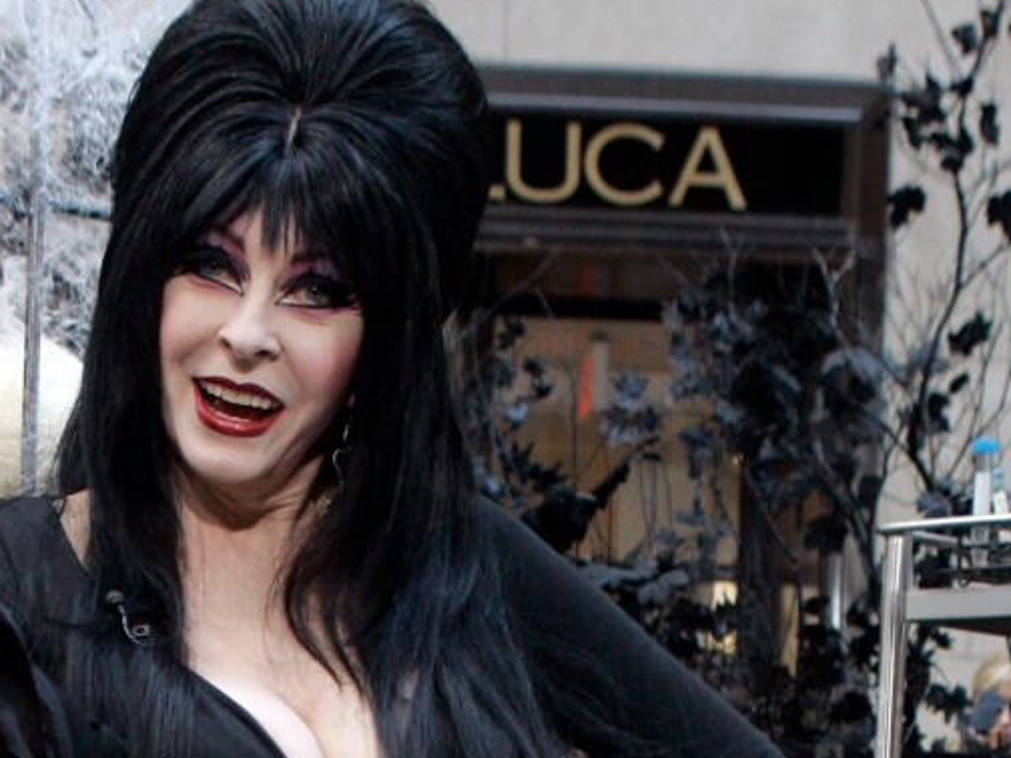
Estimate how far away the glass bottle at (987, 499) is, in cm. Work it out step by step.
Edges: (989, 435), (987, 561)
Physical size ≈ 16.3 cm
Size in pixels = √((989 - 987)² + (561 - 435)²) = 126 px
Focal length ≈ 2450 px
Distance from the camera = focal length · physical size / size in pixels = 2450 · 16.3 / 126 = 316.9 cm
